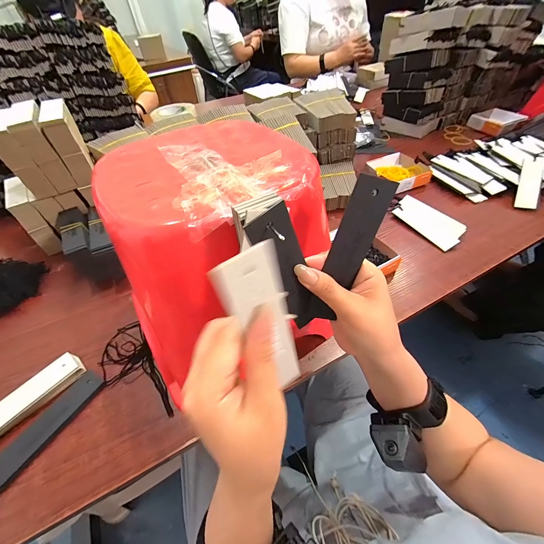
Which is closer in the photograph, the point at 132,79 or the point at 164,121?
the point at 164,121

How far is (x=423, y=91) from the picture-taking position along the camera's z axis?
2.313 feet

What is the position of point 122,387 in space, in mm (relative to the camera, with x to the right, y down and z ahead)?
(-186, 144, 317)

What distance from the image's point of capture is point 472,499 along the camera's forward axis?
0.25 m

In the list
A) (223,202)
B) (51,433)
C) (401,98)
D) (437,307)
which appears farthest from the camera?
(437,307)

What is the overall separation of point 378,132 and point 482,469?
85.6cm

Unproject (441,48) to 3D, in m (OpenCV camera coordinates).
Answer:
(0.434, -0.572, 0.662)

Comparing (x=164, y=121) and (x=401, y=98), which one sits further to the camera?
(x=401, y=98)

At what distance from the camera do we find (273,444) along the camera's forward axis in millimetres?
146

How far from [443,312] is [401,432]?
3.532 feet

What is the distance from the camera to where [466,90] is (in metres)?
0.78

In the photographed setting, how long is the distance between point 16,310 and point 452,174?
2.902ft

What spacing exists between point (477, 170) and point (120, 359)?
0.80 meters

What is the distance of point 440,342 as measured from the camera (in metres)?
1.04

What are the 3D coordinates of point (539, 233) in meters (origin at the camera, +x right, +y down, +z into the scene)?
(0.486, -0.069, 0.470)

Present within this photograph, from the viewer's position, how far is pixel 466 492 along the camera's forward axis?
0.25 metres

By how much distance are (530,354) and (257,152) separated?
1402 millimetres

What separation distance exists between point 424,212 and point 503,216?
0.17 m

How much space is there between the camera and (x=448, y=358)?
100.7 cm

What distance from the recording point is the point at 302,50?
1.35m

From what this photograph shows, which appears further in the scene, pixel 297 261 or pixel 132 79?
pixel 132 79

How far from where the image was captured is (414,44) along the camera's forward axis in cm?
66.9

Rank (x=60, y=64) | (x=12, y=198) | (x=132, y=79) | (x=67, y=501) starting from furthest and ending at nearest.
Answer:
1. (x=132, y=79)
2. (x=60, y=64)
3. (x=12, y=198)
4. (x=67, y=501)
